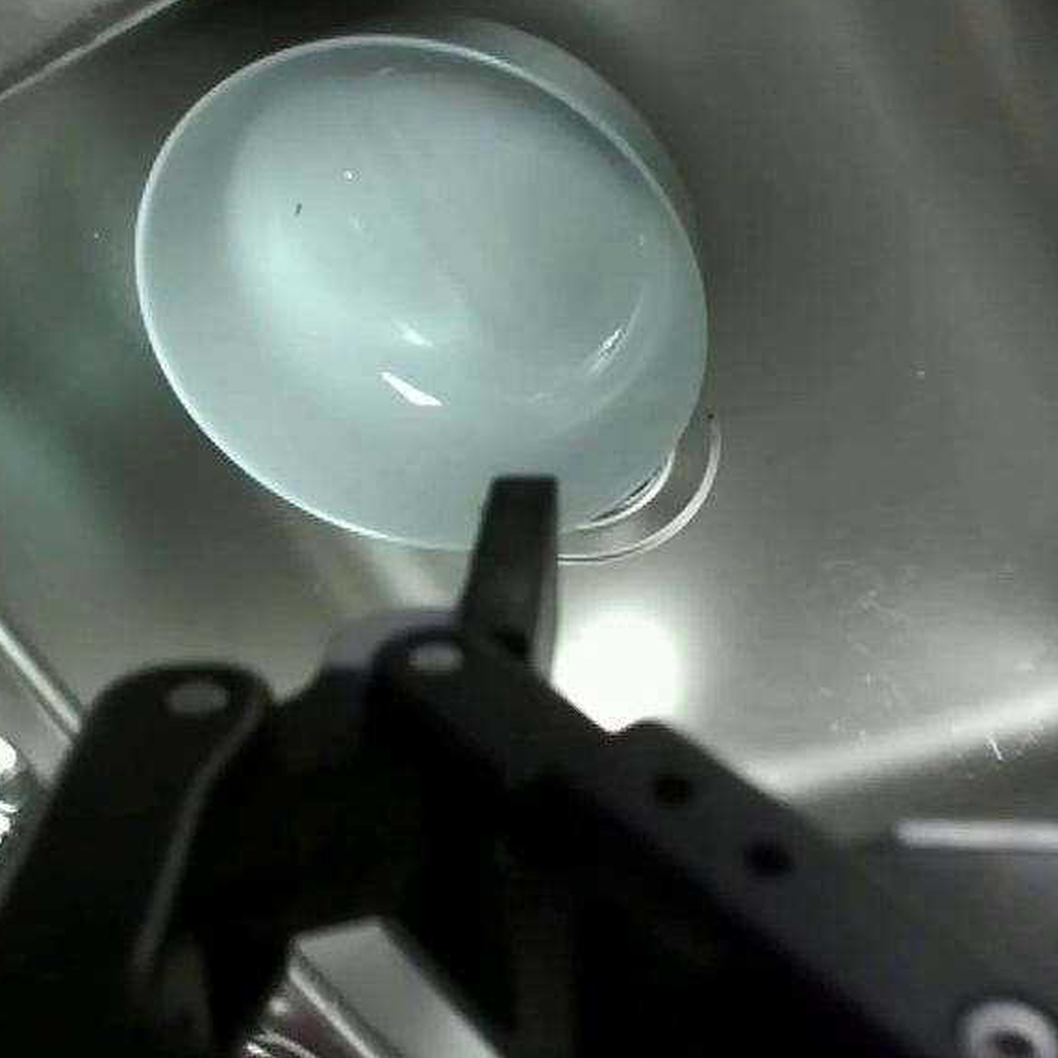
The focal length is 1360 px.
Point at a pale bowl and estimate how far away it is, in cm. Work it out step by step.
Position in the image: (425, 295)
Endpoints: (145, 328), (696, 255)
Size in pixels = sqrt((696 - 145)**2 + (328 - 255)**2) = 556 px
True size ~ 18.1 cm
Distance = focal length * true size / size in pixels = 1360 * 18.1 / 556 = 44.3 cm
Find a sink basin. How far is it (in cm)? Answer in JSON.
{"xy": [925, 277], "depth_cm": 45.9}
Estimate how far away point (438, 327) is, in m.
0.483
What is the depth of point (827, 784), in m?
0.562
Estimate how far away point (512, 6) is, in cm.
42.9
